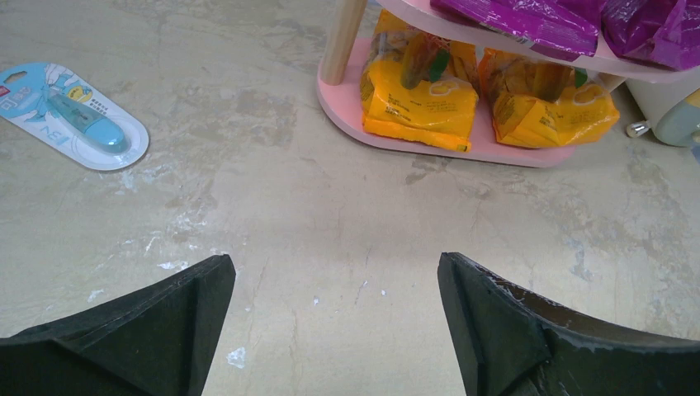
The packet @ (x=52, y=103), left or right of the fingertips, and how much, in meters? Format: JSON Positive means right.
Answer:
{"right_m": -0.294}
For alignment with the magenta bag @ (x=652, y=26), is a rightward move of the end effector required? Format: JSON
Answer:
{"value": true}
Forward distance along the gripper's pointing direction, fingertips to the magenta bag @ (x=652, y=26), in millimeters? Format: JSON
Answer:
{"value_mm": 224}
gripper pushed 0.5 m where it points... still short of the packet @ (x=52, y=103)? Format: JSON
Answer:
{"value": false}
